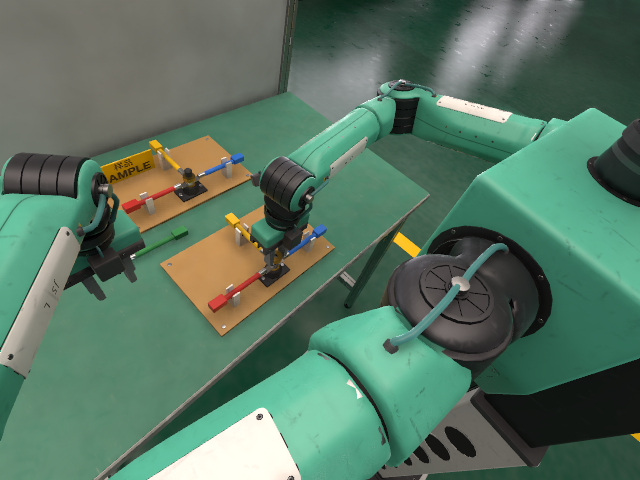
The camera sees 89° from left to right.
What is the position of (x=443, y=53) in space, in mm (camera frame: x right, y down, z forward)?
(1575, -2378, 4166)

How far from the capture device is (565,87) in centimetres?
431.2

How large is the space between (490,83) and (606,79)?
97.88 inches

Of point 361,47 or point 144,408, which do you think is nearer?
point 144,408

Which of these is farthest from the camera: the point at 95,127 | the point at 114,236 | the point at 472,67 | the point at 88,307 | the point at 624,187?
the point at 472,67

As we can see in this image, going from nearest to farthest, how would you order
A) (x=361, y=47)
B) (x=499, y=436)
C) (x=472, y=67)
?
(x=499, y=436)
(x=361, y=47)
(x=472, y=67)

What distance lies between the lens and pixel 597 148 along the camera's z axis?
0.391m

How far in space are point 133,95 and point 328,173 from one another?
642 millimetres

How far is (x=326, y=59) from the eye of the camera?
340.0 cm

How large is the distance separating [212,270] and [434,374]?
23.47 inches

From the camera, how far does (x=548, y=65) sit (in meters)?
4.709

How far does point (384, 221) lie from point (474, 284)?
67.8 centimetres

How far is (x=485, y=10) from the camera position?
582.4 cm

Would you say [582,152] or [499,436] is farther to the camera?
[499,436]

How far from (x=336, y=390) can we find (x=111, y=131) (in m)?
0.958

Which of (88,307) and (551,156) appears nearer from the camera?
(551,156)

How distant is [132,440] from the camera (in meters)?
0.532

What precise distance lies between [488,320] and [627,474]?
2.038 m

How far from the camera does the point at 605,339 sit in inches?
11.17

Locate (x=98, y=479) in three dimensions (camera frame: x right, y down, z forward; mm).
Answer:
(-339, 367, 500)

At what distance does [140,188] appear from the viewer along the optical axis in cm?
83.2

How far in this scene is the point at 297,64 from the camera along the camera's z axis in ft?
10.526

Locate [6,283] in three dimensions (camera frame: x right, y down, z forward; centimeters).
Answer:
(-23.9, 3.3, 24.9)
